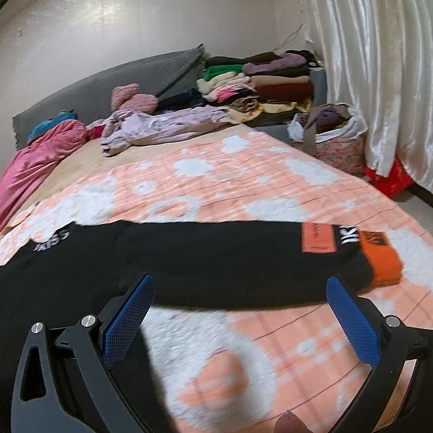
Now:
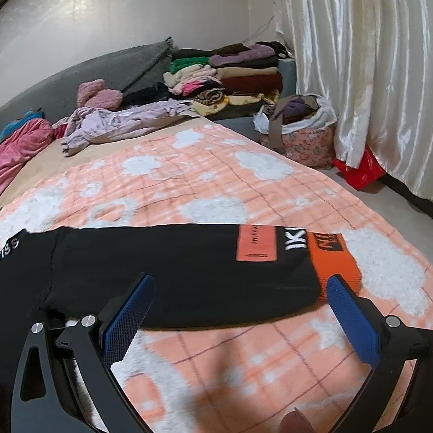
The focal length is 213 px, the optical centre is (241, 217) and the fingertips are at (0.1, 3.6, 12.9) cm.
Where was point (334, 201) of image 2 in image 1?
[376, 205]
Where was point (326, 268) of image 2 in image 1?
[375, 258]
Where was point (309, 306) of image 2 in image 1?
[363, 289]
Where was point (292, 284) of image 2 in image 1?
[348, 271]
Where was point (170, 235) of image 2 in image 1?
[241, 230]
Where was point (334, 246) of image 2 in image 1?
[379, 242]
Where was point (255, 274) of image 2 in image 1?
[317, 263]
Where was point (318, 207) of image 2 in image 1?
[363, 209]
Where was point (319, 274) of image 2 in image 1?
[370, 263]
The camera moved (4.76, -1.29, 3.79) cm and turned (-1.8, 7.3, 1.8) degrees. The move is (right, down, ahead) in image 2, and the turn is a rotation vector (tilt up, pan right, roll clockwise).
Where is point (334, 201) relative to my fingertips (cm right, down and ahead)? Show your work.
In image 1: (376, 205)
Lens distortion: too large to triangulate
Depth ≈ 28.7 cm
Right of the camera ≈ 13.6 cm
Down from the camera ≈ -2.3 cm
Offset = (right, down, depth) - fingertips = (13.6, -2.3, 28.7) - (0.1, 3.6, 12.9) = (13.5, -5.9, 15.8) cm
Between the fingers? no
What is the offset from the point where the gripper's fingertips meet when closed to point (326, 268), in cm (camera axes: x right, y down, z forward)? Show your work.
In image 1: (375, 258)
Lens distortion: too large to triangulate
Depth ≈ 18.8 cm
Right of the camera ≈ 8.2 cm
Down from the camera ≈ 4.9 cm
Offset = (right, down, depth) - fingertips = (8.2, 4.9, 18.8) - (0.1, 3.6, 12.9) = (8.1, 1.3, 5.9) cm
Between the fingers? no
